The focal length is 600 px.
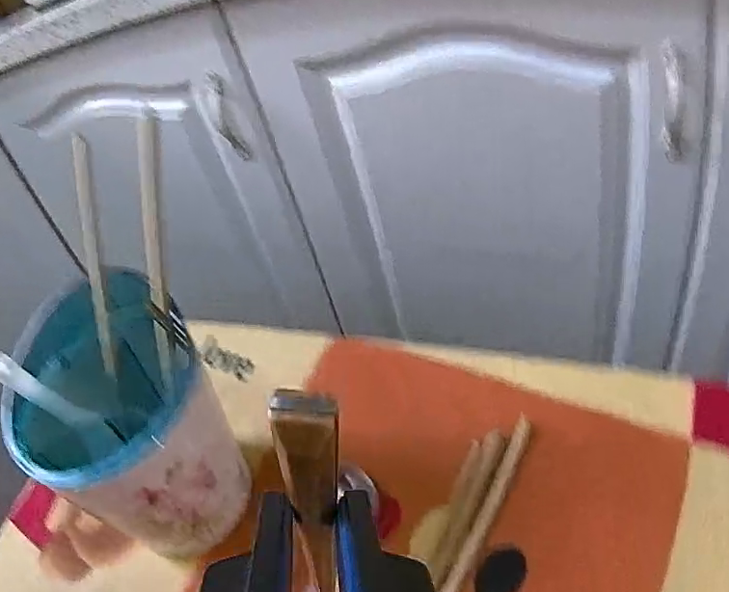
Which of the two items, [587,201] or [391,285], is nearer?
[587,201]

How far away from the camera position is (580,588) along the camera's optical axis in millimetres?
272

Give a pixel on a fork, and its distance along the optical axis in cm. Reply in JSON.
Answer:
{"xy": [308, 465], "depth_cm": 11.3}

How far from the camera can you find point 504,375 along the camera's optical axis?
0.385 meters

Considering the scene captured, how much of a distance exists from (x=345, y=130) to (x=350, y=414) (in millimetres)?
322

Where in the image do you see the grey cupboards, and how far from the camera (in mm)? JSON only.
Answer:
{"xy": [488, 156], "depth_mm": 566}

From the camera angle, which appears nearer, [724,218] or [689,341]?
[724,218]

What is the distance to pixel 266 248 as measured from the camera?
0.763 metres

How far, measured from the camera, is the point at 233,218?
0.737 m

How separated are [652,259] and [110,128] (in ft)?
2.132

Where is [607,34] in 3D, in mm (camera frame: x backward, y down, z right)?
(-435, -221, 206)

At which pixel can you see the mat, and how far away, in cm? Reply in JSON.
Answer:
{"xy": [681, 543], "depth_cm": 27.4}

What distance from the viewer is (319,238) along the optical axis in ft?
2.368

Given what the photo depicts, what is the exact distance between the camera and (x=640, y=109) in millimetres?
472

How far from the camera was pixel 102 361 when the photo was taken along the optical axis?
1.094ft

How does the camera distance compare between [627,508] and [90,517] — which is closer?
[627,508]

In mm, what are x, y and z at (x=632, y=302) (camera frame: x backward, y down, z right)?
(-631, 1, 305)

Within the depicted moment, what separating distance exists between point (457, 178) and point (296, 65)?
0.196 meters

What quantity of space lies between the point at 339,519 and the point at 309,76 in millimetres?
521

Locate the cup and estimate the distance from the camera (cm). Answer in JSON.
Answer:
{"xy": [141, 457], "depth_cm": 25.8}

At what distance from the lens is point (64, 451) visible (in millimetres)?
298

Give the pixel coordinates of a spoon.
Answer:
(357, 480)
